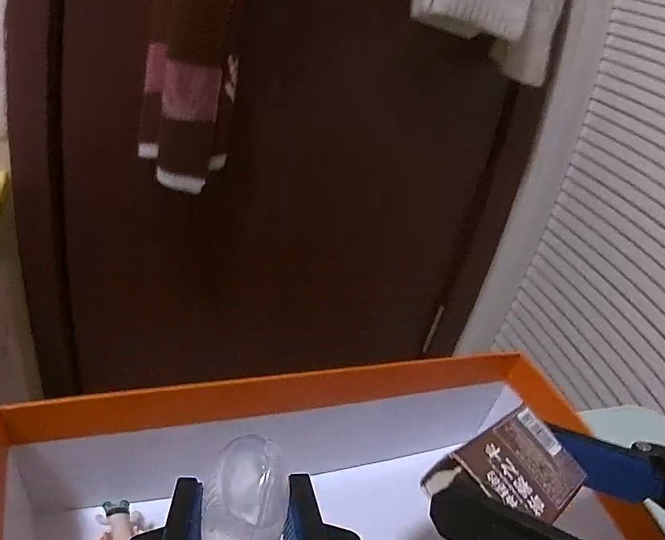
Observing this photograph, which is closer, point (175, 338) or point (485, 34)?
point (485, 34)

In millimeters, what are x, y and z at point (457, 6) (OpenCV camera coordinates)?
(177, -353, 564)

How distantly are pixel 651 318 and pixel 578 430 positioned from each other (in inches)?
20.12

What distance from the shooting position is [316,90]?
25.00 inches

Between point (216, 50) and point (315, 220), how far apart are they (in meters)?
0.31

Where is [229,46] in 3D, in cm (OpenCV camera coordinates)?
(-10.7, -26.8, 52.2)

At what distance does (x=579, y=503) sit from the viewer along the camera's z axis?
188 millimetres

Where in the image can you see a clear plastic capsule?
[244,508]

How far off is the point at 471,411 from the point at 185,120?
0.45 m

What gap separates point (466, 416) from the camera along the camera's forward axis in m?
0.24

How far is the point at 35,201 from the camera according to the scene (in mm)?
572

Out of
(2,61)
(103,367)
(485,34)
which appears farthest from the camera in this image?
(103,367)

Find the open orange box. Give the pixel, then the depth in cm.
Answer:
[244,395], 17.1 cm

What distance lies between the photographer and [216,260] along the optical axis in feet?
2.37

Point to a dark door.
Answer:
(282, 107)

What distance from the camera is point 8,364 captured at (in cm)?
53.4

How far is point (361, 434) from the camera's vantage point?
0.690 ft

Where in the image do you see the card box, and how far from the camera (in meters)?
(514, 474), 0.130 meters

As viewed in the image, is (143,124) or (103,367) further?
(103,367)

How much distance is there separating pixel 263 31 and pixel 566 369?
0.67m

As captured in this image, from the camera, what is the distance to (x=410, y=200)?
772 mm
